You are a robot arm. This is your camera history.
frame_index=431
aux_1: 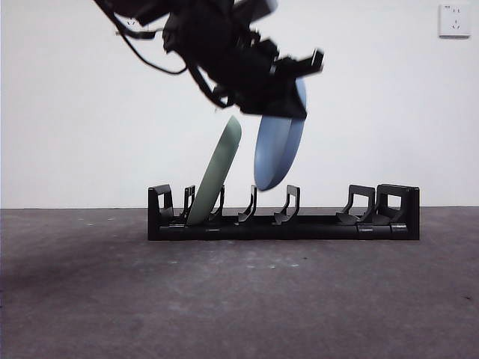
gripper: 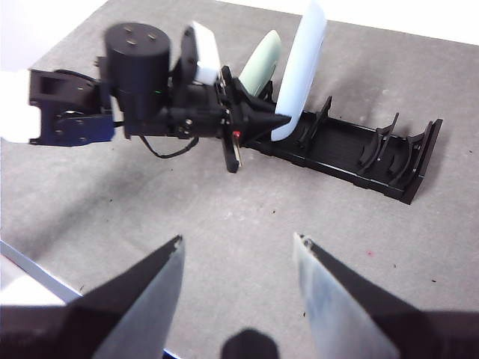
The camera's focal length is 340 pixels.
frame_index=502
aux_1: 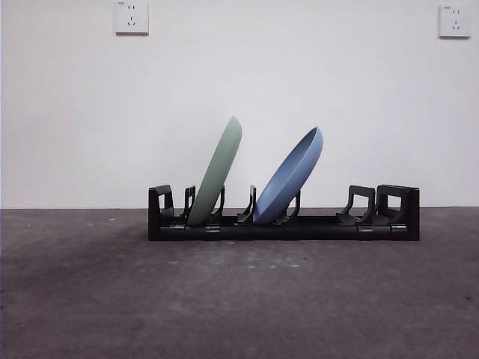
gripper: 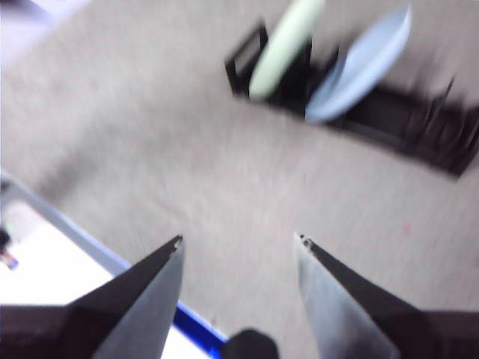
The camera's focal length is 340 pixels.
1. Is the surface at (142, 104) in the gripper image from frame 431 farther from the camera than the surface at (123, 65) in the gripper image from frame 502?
nope
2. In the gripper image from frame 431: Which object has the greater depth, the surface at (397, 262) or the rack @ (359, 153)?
the rack @ (359, 153)
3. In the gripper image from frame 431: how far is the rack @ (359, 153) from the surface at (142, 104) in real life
38.9 centimeters
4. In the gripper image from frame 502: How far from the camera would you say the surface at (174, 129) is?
61.8 centimeters
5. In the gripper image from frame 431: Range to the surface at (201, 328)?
47.9 centimeters
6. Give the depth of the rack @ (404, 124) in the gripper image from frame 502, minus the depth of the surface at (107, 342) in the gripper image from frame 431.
46.6 centimeters
